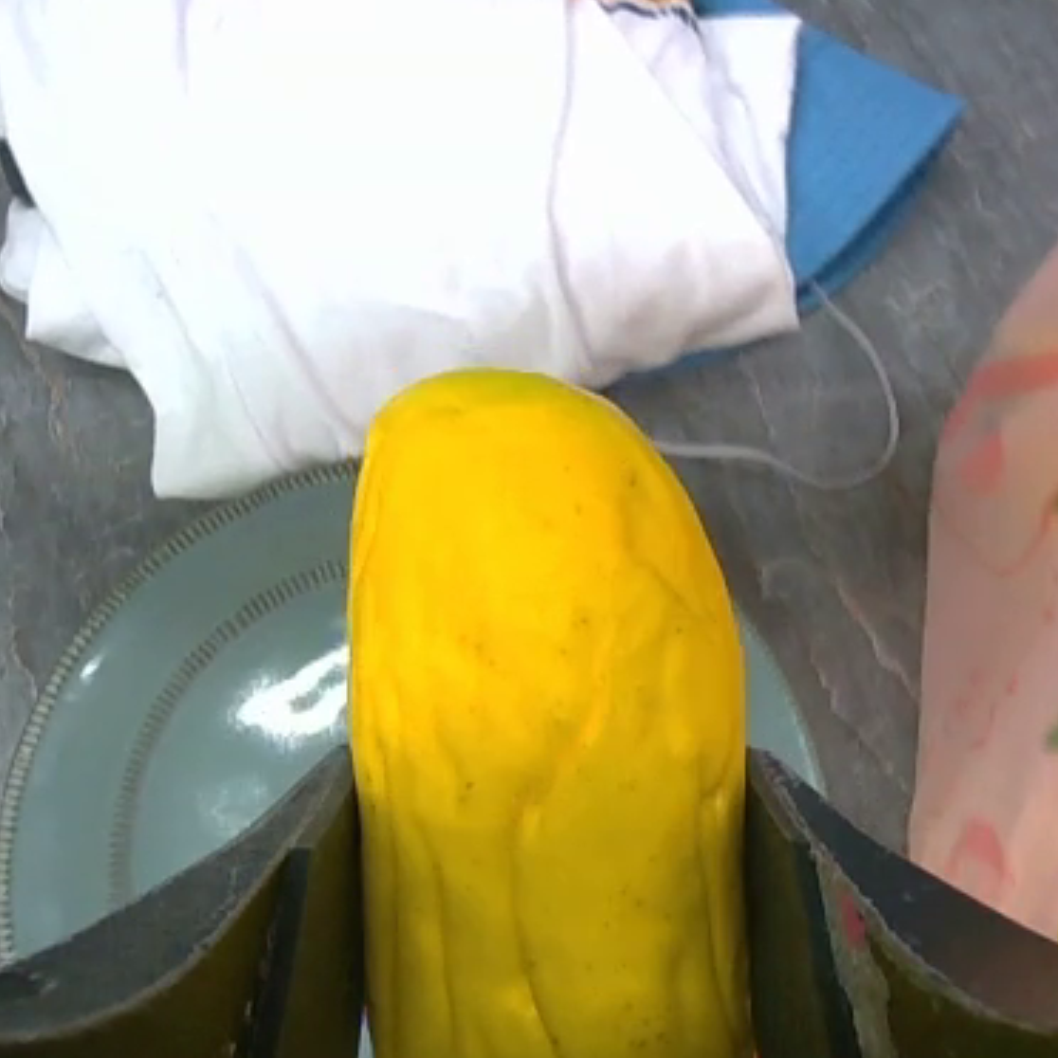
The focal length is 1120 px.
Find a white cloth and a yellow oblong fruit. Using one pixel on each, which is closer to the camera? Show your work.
White cloth: pixel (382, 197), depth ≈ 31.8 cm
Yellow oblong fruit: pixel (547, 851), depth ≈ 11.4 cm
Comparison: 11.4 < 31.8
Closer: yellow oblong fruit
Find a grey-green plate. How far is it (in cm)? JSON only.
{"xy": [183, 766], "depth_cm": 30.2}
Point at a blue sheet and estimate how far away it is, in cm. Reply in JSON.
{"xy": [851, 140], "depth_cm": 35.8}
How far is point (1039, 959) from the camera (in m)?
0.081
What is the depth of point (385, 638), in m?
0.121
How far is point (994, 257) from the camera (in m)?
0.391
